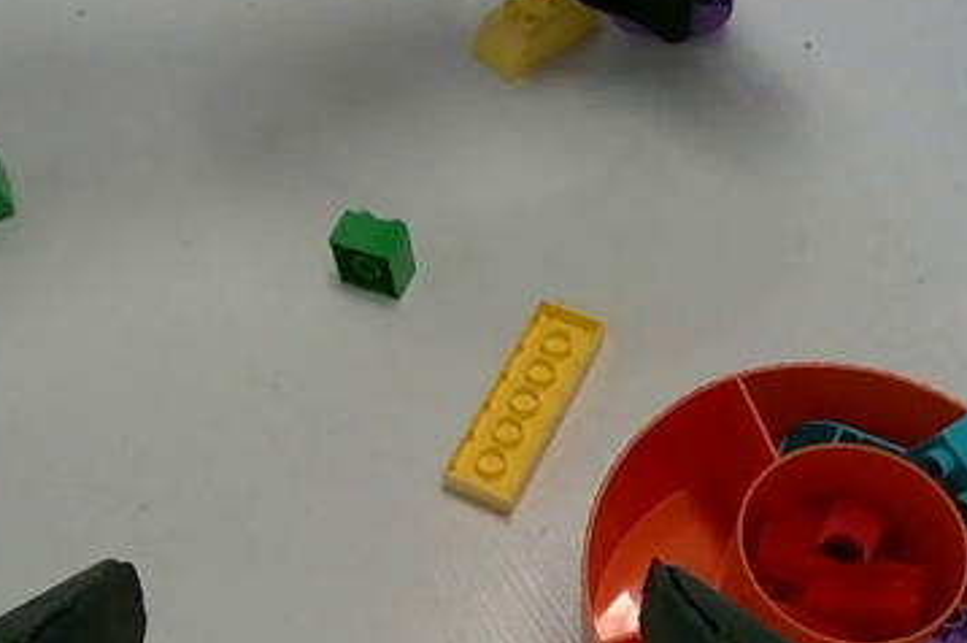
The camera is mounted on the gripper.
Along the approach direction, how far is the orange-red divided bowl at (671, 503) past the fingertips (metres)? Just the number.

0.163

State the lateral offset of the yellow brick at (492, 468) with respect to the gripper tips. Measure in metres. Just the number. Count right as positive.

0.029

The orange-red divided bowl at (671, 503) right of the gripper?

yes

Checking: how far is the yellow brick at (492, 468) from my camera right now (metres)? Just the number.

0.440

